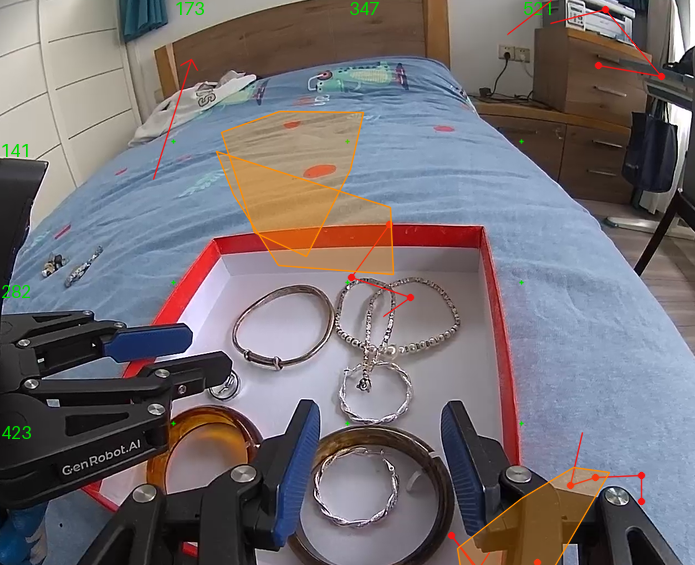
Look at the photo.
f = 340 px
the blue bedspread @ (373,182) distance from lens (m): 0.379
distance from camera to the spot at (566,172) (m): 1.306
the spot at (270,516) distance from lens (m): 0.061
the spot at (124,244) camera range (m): 0.378
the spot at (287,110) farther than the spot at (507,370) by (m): 0.808
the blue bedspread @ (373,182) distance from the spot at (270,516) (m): 0.362
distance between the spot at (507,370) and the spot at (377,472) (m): 0.075
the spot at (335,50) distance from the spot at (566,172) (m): 1.246
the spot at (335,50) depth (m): 1.407
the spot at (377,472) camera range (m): 0.139
